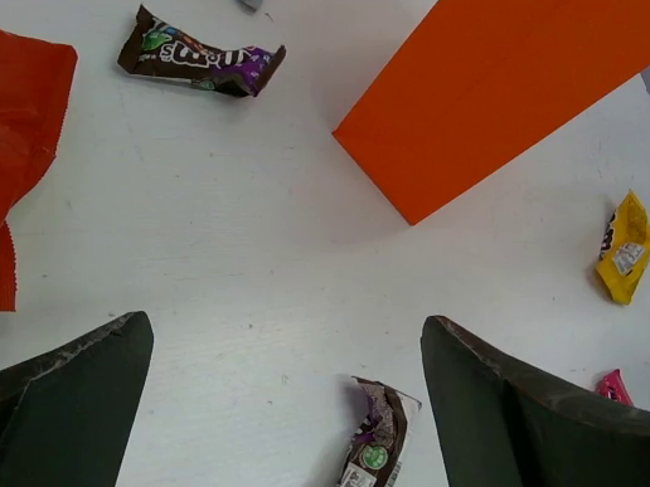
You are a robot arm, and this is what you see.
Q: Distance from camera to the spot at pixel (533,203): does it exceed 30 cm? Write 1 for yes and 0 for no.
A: 1
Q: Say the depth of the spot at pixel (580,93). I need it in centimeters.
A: I'd say 29 cm.
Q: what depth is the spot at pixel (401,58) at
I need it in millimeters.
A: Roughly 358 mm from the viewpoint.
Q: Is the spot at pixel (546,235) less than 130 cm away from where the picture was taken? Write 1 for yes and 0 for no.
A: 1
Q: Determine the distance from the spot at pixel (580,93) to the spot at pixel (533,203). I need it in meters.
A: Straight line: 0.26 m.
